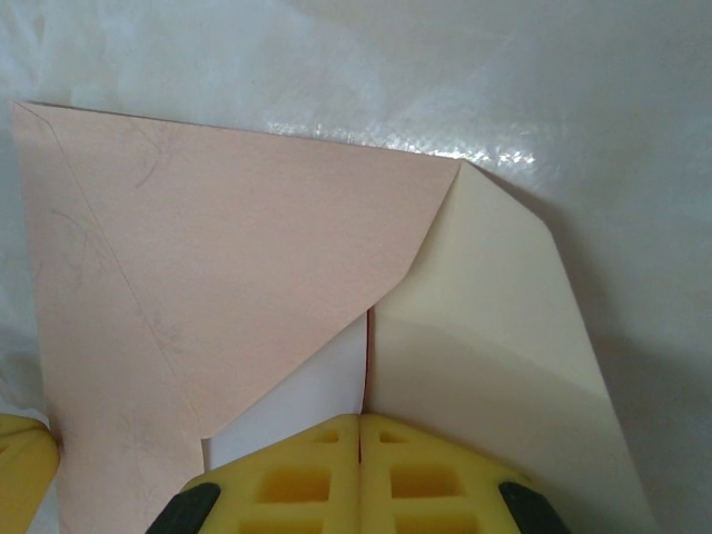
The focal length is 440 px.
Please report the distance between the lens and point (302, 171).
About 8 centimeters.

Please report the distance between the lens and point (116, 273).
About 11 centimeters.

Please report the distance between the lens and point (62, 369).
About 13 centimeters.

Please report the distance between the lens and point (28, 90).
About 11 centimeters.

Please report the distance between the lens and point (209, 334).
About 10 centimeters.

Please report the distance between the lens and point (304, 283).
About 8 centimeters.

